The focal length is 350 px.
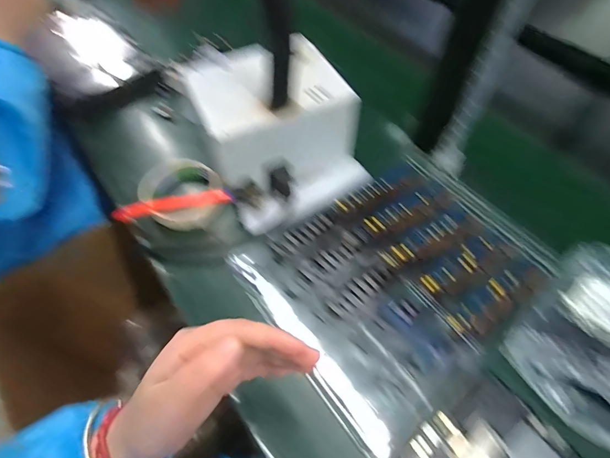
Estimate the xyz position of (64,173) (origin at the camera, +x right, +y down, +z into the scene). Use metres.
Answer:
(-0.354, -0.081, 0.513)

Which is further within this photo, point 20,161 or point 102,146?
point 102,146

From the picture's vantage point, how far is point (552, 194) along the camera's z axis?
0.906m

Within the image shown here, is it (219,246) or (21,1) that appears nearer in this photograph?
(219,246)

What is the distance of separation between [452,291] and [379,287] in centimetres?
7.3

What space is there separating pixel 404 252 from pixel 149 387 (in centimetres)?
26.7

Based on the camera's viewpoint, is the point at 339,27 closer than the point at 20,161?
No

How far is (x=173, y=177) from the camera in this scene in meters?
0.426

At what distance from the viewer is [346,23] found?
55.4cm

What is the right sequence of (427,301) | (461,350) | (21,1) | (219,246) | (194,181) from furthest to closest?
(21,1), (194,181), (219,246), (427,301), (461,350)

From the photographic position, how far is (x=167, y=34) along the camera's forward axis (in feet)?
3.034

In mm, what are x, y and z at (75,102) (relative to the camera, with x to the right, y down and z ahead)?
(-317, -175, 485)

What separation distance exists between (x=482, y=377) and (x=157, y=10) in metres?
0.993

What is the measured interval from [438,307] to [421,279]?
3.1 centimetres

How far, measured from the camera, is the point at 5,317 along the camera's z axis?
24.15 inches

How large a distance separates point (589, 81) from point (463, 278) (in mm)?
732

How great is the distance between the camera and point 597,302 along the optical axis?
0.326 meters

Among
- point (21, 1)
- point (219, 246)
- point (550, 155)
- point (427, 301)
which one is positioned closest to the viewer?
point (427, 301)

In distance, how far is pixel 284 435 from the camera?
12.27 inches

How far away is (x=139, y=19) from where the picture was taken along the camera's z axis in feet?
2.736

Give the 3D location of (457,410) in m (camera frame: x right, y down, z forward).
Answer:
(0.120, 0.143, 0.280)

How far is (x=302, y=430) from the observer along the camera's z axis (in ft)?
1.016

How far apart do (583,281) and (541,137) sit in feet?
2.374
